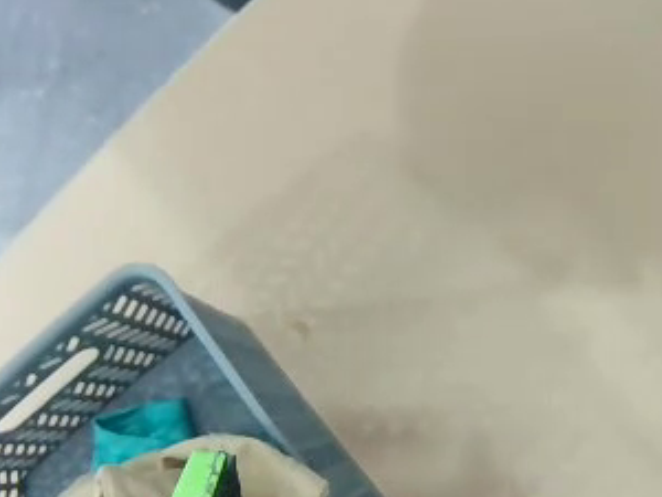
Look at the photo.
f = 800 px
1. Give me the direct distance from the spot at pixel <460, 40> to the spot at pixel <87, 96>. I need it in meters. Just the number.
1.229
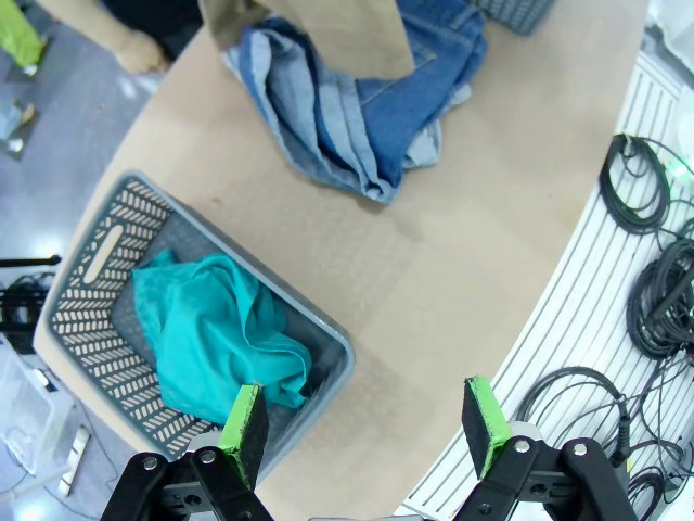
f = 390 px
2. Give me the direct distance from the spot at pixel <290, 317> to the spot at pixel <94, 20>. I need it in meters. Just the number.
0.599
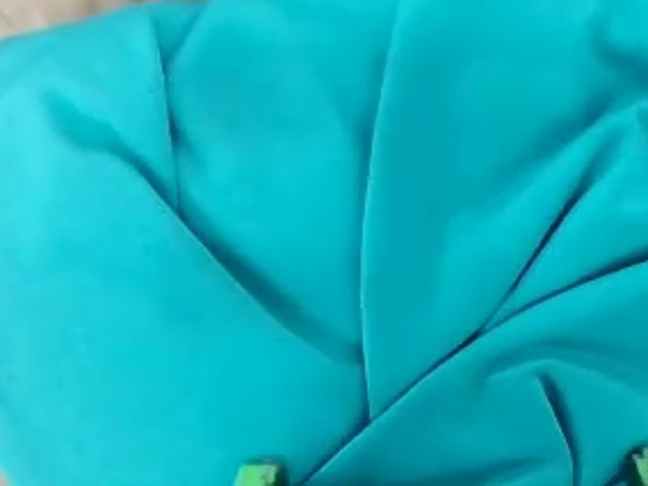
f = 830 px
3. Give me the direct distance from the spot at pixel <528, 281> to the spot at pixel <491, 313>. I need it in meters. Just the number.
0.008
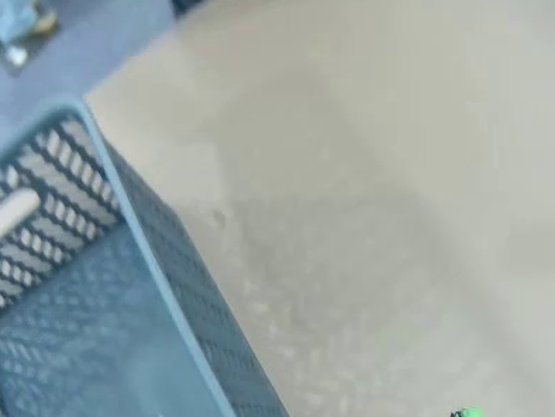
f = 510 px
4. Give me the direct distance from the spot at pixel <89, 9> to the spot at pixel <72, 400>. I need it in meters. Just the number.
1.874
